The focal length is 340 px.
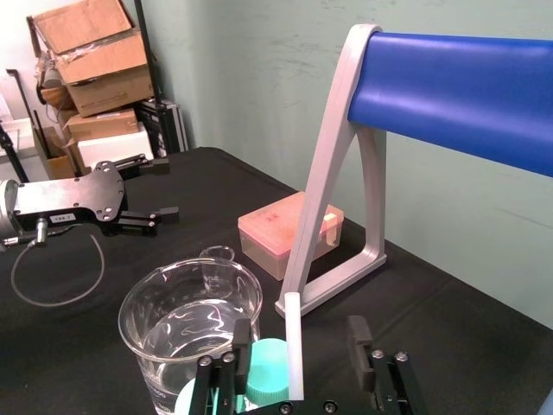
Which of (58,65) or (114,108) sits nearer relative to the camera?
(58,65)

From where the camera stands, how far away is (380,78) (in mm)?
259

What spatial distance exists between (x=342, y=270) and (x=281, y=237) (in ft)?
0.273

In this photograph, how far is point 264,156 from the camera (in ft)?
3.883

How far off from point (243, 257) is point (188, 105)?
50.87 inches

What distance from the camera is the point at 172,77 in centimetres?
161.0

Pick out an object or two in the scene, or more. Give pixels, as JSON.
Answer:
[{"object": "stirring rod", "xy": [295, 373]}]

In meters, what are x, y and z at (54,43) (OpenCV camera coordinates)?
(-0.947, -0.713, 1.418)

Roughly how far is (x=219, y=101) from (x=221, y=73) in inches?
4.40

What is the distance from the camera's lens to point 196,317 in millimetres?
276

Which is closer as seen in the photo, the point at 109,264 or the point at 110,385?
the point at 110,385

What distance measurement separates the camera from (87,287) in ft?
1.359

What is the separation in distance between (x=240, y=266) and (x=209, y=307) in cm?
4.9

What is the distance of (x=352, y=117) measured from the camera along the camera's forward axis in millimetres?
280

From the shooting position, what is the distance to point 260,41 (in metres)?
0.985

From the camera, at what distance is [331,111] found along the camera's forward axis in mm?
286

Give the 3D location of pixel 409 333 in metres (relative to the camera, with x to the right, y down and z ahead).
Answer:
(0.132, 0.123, 0.346)

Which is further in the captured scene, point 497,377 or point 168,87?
point 168,87
